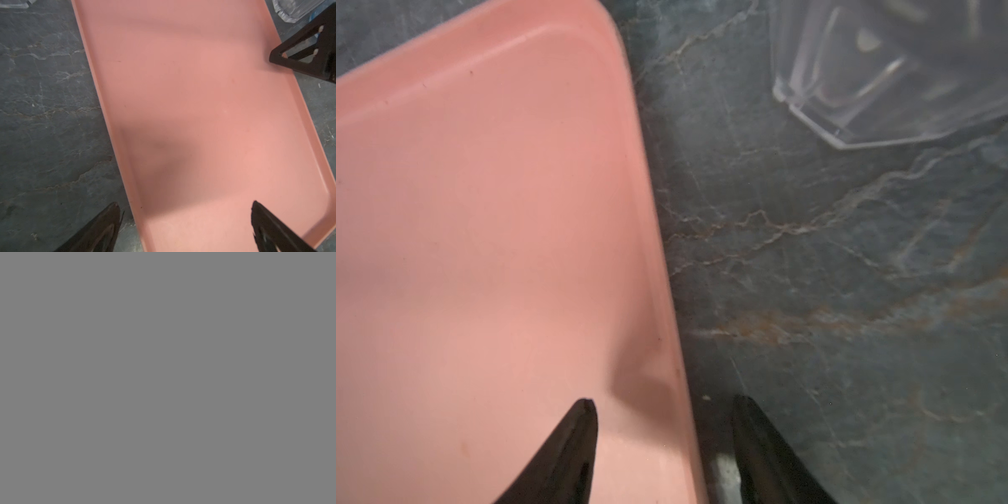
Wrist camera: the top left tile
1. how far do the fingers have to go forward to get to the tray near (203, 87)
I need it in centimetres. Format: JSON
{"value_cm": 11.9}
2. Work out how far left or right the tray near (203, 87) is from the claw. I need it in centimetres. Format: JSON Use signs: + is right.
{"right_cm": 2.4}
